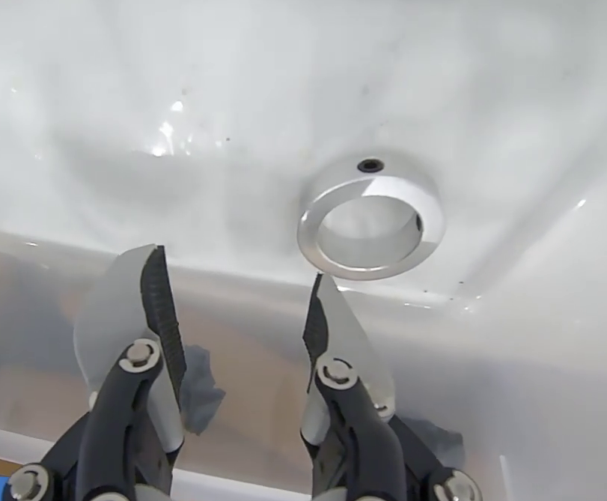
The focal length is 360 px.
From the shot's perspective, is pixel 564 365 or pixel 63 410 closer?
pixel 63 410

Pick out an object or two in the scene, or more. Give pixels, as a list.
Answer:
- shiny silver ring collar (370,225)

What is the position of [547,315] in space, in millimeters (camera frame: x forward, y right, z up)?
(185, 114, -31)

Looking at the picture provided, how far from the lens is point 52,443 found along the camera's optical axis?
0.372 feet

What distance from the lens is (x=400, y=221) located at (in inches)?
5.81

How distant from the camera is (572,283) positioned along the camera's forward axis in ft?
0.552

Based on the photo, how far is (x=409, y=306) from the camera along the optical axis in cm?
18.6

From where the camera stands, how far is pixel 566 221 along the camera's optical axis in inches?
5.70

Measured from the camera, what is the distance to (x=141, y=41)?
0.336 ft

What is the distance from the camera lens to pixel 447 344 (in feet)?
0.614

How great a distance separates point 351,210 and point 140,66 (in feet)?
0.289

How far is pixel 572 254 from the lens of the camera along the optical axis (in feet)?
0.513

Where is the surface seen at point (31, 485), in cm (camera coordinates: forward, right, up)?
(5.7, -5.3, -4.7)

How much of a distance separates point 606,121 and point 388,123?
0.205ft

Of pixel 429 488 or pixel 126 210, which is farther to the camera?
pixel 126 210

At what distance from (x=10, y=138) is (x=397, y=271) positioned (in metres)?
0.167

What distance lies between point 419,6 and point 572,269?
12.4 centimetres

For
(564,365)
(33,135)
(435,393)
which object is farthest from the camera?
(564,365)
